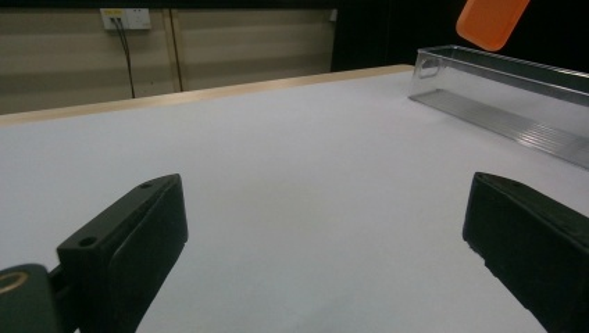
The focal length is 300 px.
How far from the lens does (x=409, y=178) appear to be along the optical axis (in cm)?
28.2

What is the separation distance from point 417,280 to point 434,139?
21.7 centimetres

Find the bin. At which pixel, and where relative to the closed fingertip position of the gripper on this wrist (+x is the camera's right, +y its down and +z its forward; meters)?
(507, 89), offset (0.242, -0.097, 0.239)

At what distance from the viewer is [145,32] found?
4.118 ft

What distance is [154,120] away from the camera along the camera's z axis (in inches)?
13.68

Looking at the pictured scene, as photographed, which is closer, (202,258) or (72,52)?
(202,258)

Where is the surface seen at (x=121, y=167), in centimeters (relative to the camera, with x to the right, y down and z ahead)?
(-15.2, 0.1, 26.5)

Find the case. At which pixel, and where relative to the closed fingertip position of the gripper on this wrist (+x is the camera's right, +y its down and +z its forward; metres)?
(489, 21), offset (0.223, -0.179, 0.243)

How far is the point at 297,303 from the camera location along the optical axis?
0.17 metres

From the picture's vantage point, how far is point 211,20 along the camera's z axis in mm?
1392

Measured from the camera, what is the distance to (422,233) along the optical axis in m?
0.22

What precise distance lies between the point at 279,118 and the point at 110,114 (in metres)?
0.20

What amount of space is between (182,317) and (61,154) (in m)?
0.21

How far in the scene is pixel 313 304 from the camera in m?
0.17

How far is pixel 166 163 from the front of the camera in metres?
0.28

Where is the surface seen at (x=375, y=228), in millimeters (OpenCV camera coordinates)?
(61, 46, 223)

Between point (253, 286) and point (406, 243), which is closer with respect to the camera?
point (253, 286)

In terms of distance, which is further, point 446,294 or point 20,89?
point 20,89

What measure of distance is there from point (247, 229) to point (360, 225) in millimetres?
83
